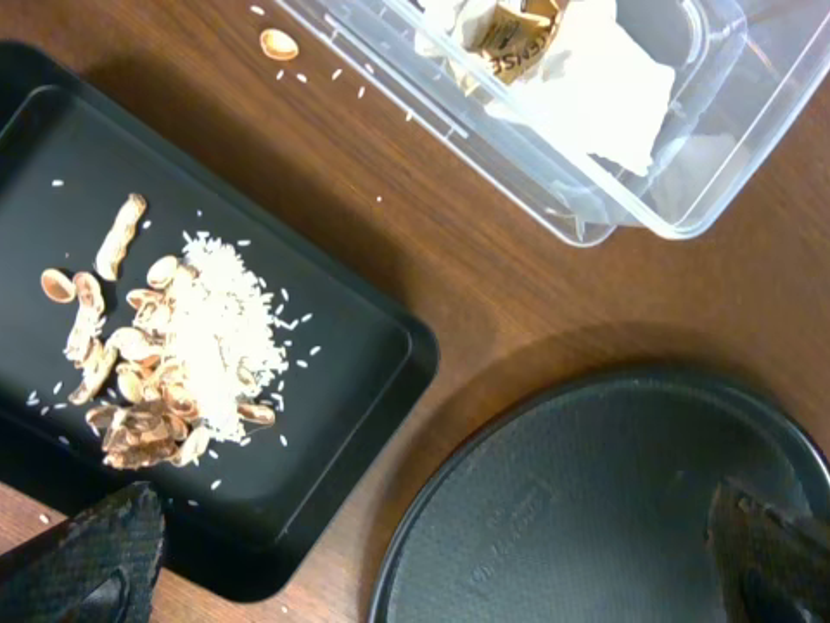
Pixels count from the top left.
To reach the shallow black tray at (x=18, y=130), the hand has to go left.
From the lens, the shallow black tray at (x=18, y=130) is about 12 inches away.
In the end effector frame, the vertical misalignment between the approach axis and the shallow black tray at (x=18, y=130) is 1 inch up.
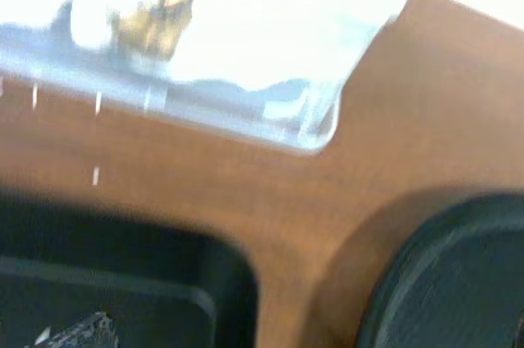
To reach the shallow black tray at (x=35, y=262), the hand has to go left.
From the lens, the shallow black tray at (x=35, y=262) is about 7 inches away.
